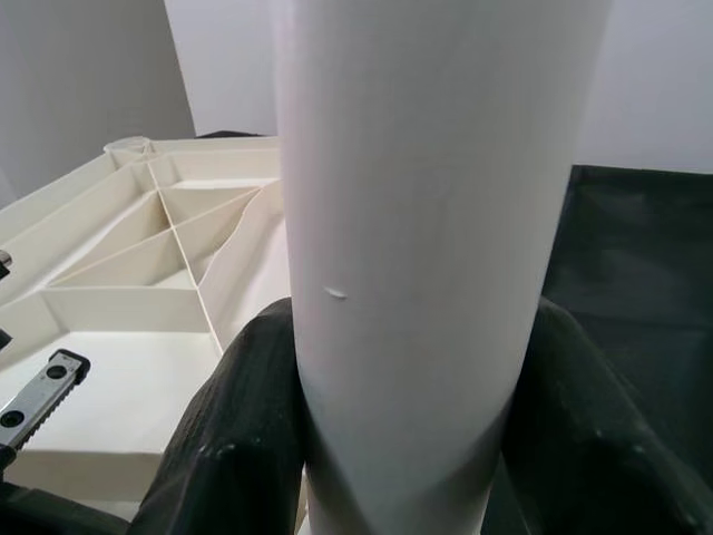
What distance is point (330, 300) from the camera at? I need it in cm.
5.7 cm
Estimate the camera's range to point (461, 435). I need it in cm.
6.2 cm
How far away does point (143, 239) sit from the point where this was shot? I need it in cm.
40.3 cm
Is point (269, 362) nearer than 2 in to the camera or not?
no
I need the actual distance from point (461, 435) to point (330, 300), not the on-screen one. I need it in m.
0.027 m
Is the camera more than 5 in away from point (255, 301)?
yes
